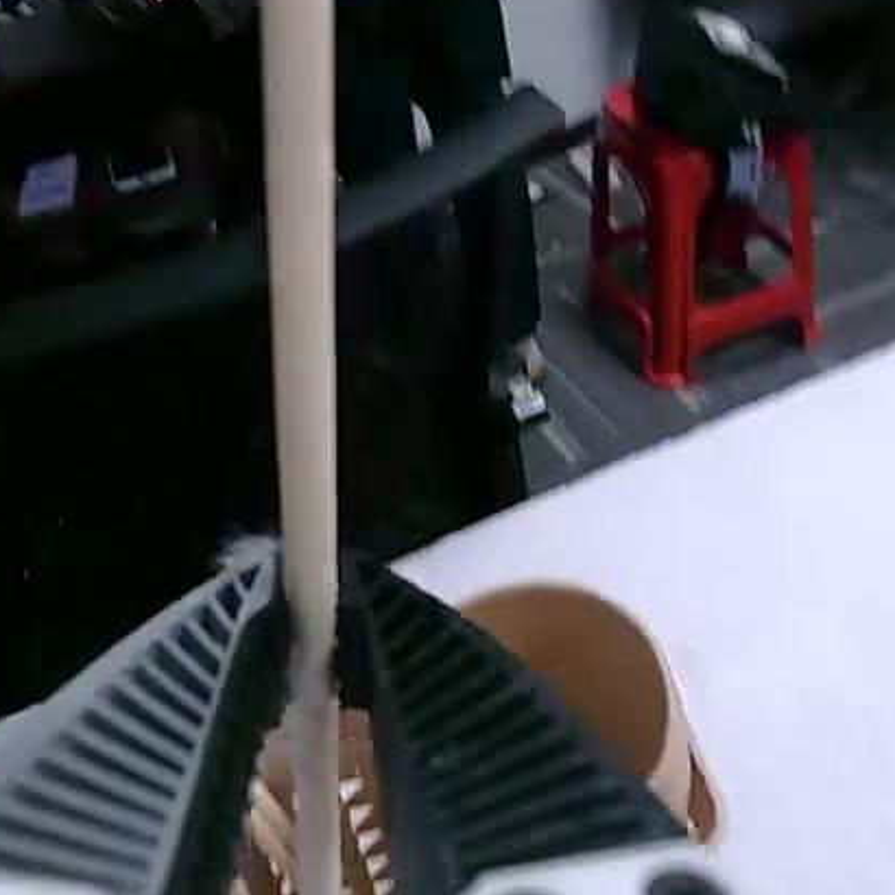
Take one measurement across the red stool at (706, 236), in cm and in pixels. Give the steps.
True size: about 31.5 cm
Endpoints: (592, 236), (813, 236)
Size in the image = 813 - 592 = 221 px
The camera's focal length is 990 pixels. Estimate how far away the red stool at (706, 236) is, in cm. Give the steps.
Distance = focal length * true size / size in the image = 990 * 31.5 / 221 = 141.1 cm
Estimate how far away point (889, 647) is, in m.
0.41
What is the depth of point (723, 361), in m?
1.46
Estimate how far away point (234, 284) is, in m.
0.53
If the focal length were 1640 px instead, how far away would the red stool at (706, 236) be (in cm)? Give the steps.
Distance = focal length * true size / size in the image = 1640 * 31.5 / 221 = 233.8 cm
